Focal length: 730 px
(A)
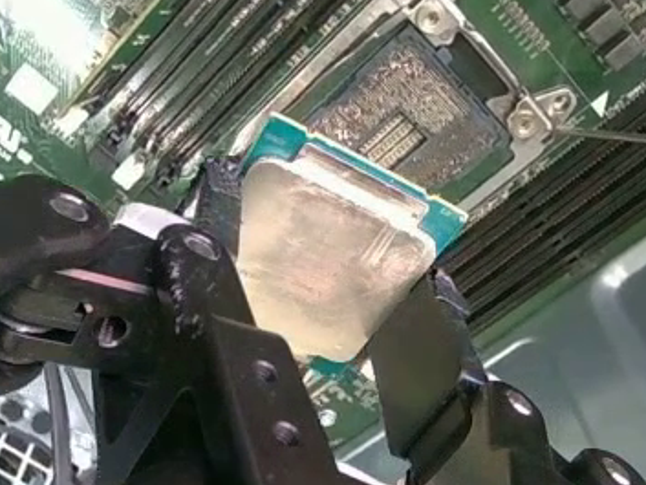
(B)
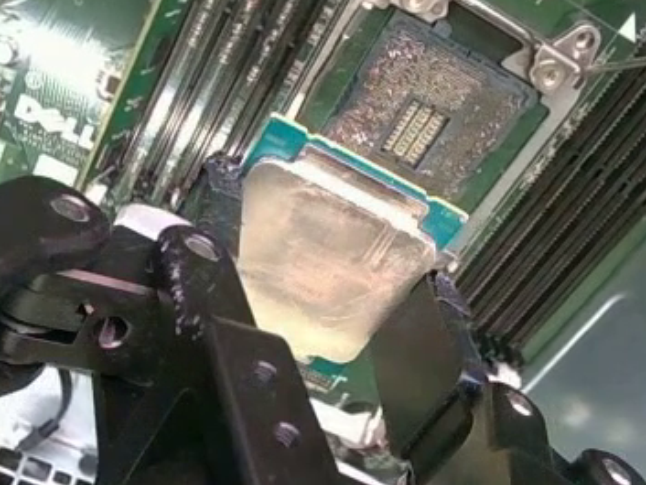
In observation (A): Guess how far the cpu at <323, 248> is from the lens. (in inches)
6 in
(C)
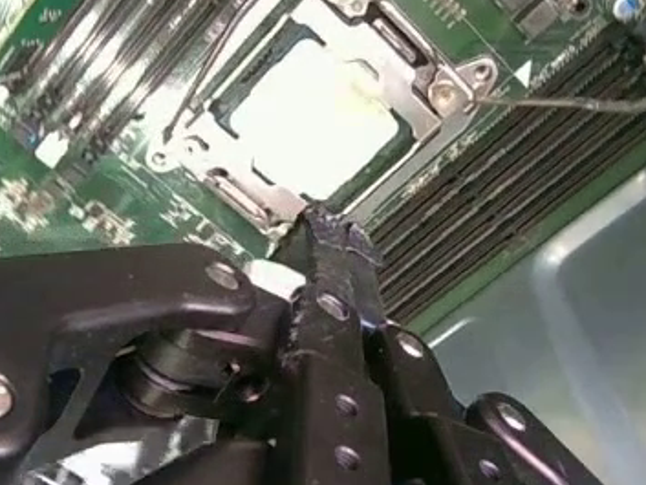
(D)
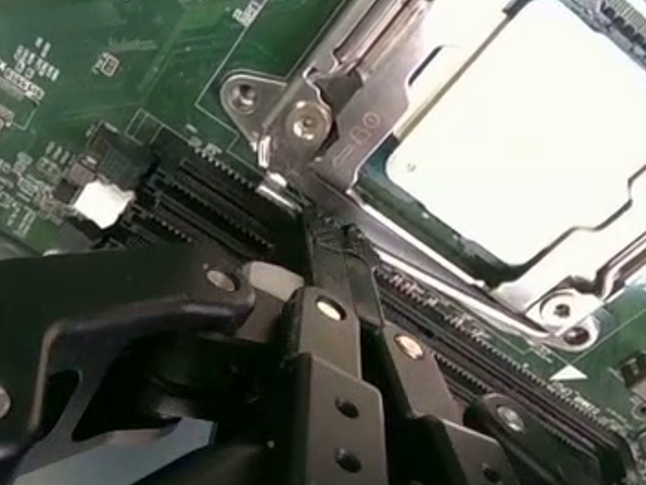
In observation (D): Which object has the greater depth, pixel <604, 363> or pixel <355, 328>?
pixel <604, 363>
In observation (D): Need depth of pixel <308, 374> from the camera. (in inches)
4 in
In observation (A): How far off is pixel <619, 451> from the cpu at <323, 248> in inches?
5 in
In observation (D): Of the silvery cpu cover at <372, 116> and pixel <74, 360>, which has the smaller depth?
pixel <74, 360>
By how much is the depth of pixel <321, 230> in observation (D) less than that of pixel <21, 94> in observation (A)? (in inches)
3 in
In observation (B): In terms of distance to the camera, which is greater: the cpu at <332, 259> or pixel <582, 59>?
pixel <582, 59>
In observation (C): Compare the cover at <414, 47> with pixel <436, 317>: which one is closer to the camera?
the cover at <414, 47>
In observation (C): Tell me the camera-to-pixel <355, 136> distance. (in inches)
9 in
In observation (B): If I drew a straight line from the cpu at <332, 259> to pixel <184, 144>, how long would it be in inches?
4 in
